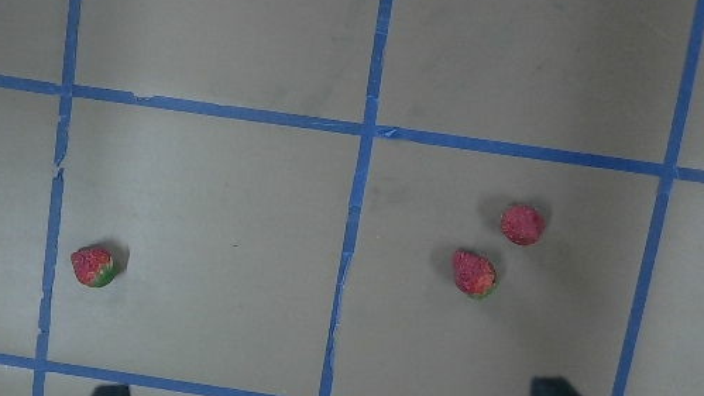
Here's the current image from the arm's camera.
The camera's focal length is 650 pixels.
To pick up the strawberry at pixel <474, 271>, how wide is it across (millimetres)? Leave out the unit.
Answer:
30
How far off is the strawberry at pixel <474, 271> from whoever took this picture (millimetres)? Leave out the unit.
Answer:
502
